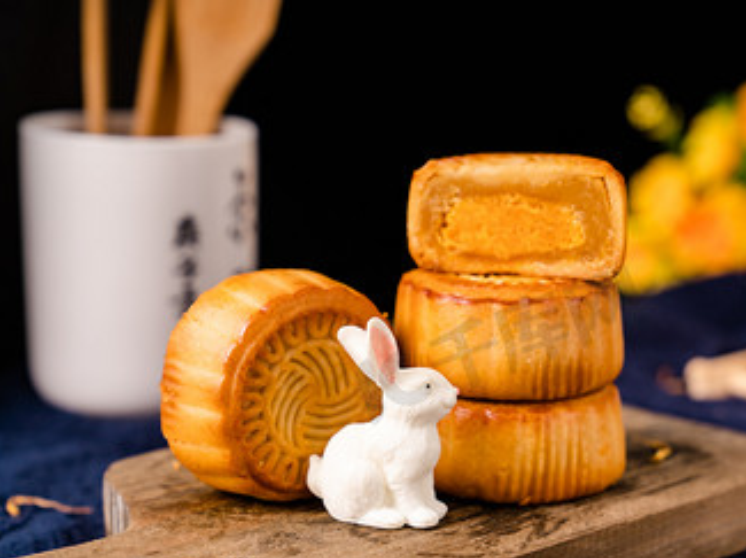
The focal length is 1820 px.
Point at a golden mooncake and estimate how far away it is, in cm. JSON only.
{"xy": [262, 380], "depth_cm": 41.7}
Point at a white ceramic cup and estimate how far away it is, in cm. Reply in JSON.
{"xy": [125, 249], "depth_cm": 51.2}
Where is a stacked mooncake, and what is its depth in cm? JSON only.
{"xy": [519, 320], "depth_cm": 42.0}
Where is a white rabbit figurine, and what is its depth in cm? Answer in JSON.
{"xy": [386, 442], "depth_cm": 41.0}
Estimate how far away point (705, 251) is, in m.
0.67
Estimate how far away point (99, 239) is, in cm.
51.2
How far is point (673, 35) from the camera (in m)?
0.75
